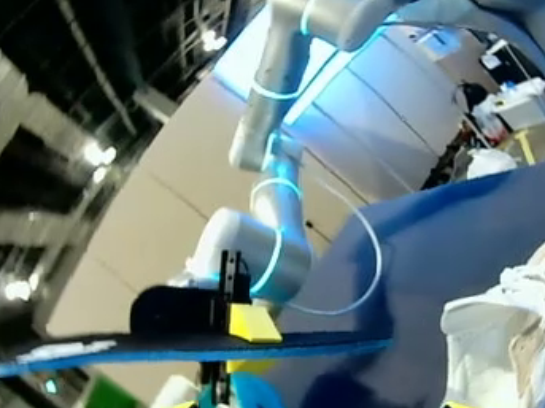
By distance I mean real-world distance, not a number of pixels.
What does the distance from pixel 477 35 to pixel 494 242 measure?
252.8cm

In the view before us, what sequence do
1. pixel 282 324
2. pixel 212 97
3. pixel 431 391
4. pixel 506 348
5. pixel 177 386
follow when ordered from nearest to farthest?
pixel 506 348 → pixel 431 391 → pixel 282 324 → pixel 177 386 → pixel 212 97

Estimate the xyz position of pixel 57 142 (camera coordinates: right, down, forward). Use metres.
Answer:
(-3.702, -1.279, 4.916)

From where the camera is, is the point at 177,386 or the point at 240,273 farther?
the point at 177,386

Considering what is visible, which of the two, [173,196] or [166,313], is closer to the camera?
[166,313]

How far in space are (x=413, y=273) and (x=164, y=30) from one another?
6174 mm

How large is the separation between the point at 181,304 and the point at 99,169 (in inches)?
271.89

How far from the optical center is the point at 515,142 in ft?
6.476

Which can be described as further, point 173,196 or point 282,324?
point 173,196

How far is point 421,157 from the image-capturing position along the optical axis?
2578 millimetres

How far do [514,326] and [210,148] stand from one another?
90.13 inches

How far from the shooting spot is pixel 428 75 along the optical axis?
8.878 ft

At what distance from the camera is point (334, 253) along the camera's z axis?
1.081m

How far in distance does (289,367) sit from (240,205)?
1706mm

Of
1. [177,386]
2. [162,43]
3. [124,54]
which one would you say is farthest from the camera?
[162,43]

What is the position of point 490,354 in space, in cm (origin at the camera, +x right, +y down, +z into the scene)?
(18.5, 12.1, 22.0)

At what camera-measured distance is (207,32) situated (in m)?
5.962

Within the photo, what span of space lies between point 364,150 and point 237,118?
0.960m

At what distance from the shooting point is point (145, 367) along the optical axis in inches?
91.75

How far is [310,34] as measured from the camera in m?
0.531

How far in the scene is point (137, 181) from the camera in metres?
2.343

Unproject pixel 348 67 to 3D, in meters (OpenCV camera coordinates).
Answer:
(0.564, -1.132, 2.525)

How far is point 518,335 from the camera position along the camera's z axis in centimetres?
19.4
